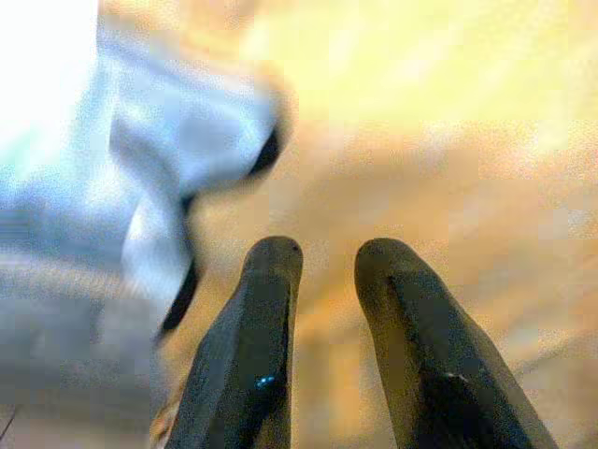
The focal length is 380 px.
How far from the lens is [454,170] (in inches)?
4.33

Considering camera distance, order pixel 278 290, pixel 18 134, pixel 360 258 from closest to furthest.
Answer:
pixel 278 290, pixel 360 258, pixel 18 134

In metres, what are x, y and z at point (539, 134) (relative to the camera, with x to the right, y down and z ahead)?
(0.071, -0.026, 0.111)

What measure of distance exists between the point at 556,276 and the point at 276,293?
91 mm

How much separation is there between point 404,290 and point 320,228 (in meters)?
0.043

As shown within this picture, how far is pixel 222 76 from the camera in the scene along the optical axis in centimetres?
11.3

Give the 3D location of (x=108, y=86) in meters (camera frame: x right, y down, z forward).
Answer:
(-0.076, -0.054, 0.152)

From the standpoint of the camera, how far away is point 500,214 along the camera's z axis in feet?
0.362

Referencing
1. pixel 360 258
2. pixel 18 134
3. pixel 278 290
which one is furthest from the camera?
pixel 18 134

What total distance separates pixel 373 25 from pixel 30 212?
0.518 ft

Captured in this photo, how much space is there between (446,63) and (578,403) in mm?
118

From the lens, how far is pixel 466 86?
114 mm

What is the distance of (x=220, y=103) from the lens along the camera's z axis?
112mm

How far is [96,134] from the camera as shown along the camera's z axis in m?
0.151

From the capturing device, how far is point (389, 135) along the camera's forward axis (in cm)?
11.0

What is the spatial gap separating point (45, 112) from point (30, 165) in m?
0.022

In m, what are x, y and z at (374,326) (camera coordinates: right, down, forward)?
(0.019, 0.026, 0.094)

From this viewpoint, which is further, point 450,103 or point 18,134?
point 18,134

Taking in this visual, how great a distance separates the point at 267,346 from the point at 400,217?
0.065m

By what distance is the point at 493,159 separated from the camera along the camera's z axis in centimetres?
11.0

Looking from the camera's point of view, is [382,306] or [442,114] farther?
[442,114]

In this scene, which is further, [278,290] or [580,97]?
[580,97]

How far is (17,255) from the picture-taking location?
180mm
